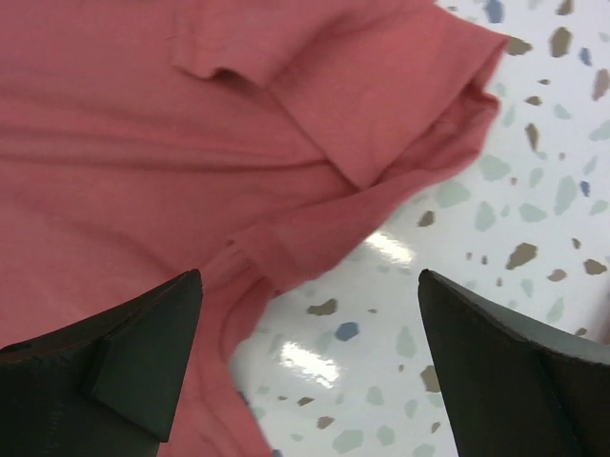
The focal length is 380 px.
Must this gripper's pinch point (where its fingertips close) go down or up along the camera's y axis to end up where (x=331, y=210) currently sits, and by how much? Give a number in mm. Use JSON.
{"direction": "up", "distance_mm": 31}

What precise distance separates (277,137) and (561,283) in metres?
0.218

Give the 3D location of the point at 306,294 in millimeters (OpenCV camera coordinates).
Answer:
(-4, 37, 231)

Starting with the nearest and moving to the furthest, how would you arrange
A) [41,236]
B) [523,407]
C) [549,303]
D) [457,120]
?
1. [523,407]
2. [41,236]
3. [457,120]
4. [549,303]

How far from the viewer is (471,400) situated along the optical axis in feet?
0.329

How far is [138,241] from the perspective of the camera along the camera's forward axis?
21.1 cm

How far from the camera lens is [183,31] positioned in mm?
201

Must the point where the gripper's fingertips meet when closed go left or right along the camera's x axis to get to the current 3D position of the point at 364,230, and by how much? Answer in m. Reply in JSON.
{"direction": "right", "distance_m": 0.031}

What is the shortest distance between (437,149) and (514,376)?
0.176 m

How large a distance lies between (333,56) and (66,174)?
162 millimetres

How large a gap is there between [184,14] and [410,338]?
23.4 centimetres

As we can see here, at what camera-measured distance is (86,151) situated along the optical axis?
7.92 inches

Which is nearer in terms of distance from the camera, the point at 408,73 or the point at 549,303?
the point at 408,73

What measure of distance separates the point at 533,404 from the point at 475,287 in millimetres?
188

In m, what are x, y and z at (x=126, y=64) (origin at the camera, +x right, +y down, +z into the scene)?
(-0.100, -0.091, 0.199)

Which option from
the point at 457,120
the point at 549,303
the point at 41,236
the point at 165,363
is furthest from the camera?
the point at 549,303

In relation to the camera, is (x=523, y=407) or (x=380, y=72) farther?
(x=380, y=72)

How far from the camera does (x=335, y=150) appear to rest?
222 mm

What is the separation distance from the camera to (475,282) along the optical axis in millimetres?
248

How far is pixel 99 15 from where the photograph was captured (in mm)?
194

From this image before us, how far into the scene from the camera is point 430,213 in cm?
23.7

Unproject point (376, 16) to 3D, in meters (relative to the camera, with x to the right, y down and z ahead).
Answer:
(0.037, -0.127, 0.216)

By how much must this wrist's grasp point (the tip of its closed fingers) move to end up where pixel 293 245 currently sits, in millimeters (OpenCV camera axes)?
(-9, -12, 59)

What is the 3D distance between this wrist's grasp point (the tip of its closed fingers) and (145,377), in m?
0.069

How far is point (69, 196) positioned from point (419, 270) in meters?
0.210

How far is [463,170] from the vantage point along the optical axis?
237 mm

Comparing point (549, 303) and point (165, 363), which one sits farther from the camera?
point (549, 303)
